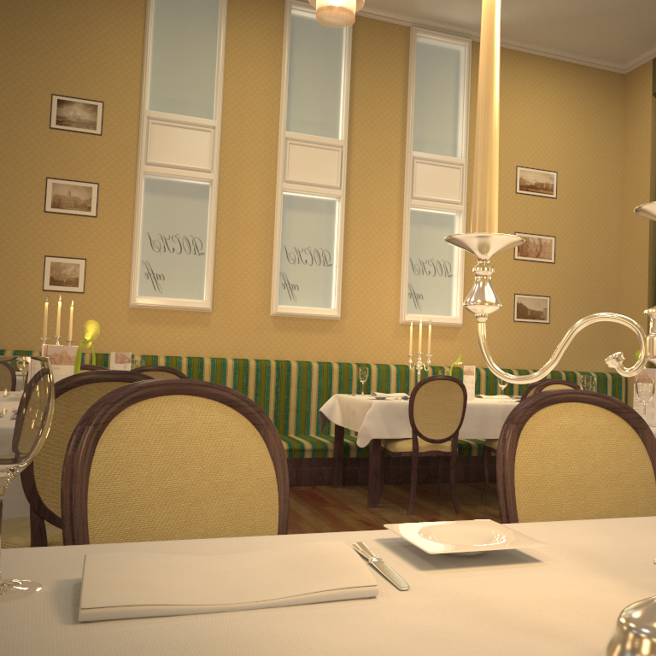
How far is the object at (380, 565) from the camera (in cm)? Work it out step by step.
Edges: (354, 542), (407, 590)
Actual span ≈ 8.2 cm
Span in the image = √((407 − 354)² + (590 − 542)²) = 72 px
Focal length ≈ 760 px
Distance = focal length × actual span / span in the image = 760 × 8.2 / 72 = 86.6 cm
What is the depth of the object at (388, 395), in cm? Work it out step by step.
Edges: (371, 395), (409, 396)
Actual span ≈ 30.7 cm
Span in the image = √((409 − 371)² + (396 − 395)²) = 38 px
Distance = focal length × actual span / span in the image = 760 × 30.7 / 38 = 614.0 cm
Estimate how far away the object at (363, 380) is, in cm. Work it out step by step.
Edges: (363, 366), (361, 395)
Actual span ≈ 23.3 cm
Span in the image = √((363 − 361)² + (395 − 366)²) = 29 px
Distance = focal length × actual span / span in the image = 760 × 23.3 / 29 = 610.6 cm
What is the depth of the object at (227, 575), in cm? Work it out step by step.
Edges: (82, 588), (371, 573)
Actual span ≈ 29.3 cm
Span in the image = √((371 − 82)² + (588 − 573)²) = 289 px
Distance = focal length × actual span / span in the image = 760 × 29.3 / 289 = 77.1 cm
